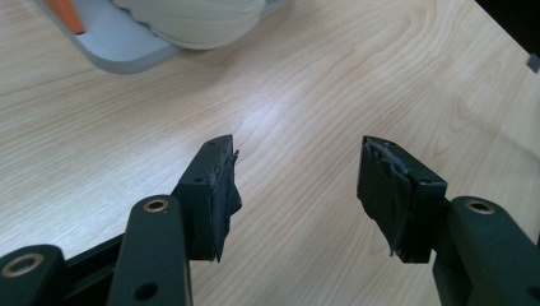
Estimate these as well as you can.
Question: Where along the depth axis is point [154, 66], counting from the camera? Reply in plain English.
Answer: Looks like 0.192 m.

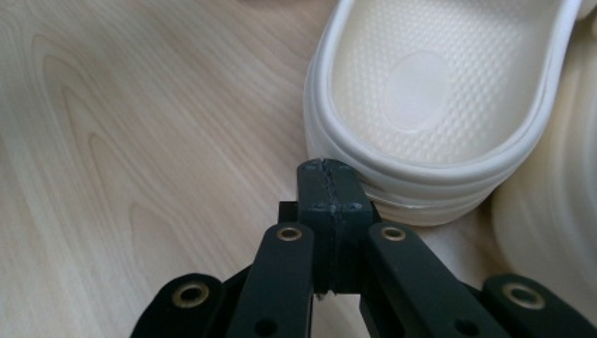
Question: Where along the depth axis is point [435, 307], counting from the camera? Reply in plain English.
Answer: Looks like 0.051 m.

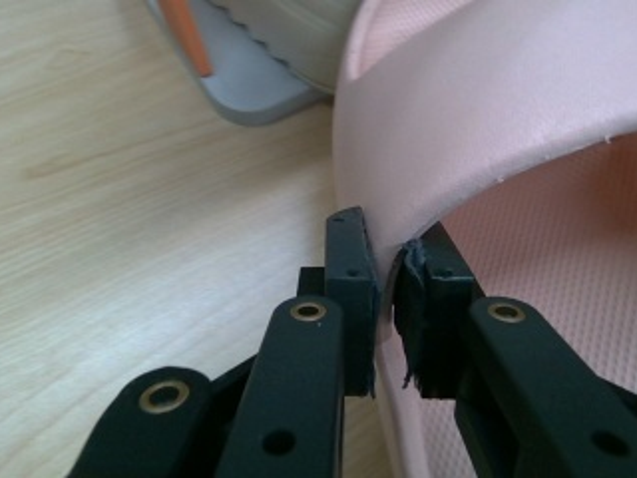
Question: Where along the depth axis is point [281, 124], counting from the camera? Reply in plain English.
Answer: Looks like 0.228 m.

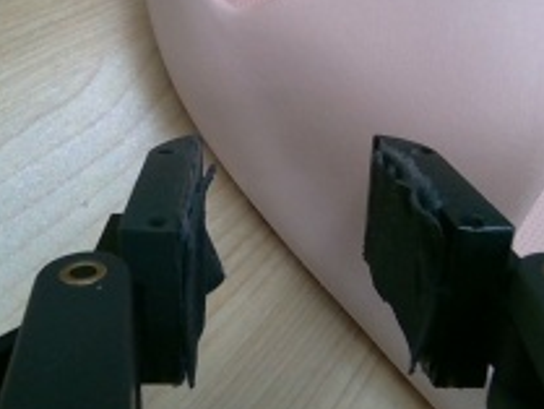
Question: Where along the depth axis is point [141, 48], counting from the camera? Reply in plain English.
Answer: Looks like 0.171 m.

